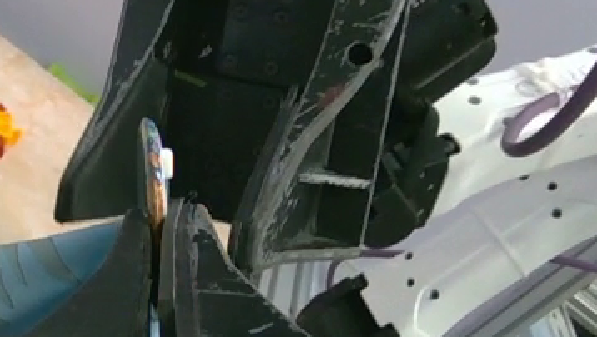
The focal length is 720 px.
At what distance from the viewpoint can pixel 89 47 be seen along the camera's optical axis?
0.846 m

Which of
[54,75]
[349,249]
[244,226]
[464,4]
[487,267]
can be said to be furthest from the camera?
[54,75]

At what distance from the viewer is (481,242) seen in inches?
21.51

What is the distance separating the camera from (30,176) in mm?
644

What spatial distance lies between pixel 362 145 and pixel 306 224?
0.104 feet

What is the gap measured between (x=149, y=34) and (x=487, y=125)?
23.6 cm

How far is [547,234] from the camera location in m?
0.537

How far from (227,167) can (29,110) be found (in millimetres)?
525

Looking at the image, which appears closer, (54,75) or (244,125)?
(244,125)

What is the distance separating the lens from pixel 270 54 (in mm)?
251

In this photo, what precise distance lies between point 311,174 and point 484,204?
33.2cm

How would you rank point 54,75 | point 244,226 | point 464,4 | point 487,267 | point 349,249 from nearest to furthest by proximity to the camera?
point 244,226, point 349,249, point 464,4, point 487,267, point 54,75

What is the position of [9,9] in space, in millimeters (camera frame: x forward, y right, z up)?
(830, -353, 195)

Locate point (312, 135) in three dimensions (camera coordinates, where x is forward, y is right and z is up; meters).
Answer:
(0.211, 0.003, 0.010)

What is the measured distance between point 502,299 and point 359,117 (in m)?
0.747

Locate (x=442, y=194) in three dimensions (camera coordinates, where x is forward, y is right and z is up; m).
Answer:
(0.408, 0.075, -0.013)

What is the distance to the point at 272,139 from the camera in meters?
0.203

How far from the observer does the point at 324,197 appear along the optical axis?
0.801 ft

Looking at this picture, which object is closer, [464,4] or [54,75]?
[464,4]

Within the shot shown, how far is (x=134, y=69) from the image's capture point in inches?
8.54

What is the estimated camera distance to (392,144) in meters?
0.364

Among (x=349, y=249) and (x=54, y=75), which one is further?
(x=54, y=75)

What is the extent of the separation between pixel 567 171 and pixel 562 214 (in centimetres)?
3.2
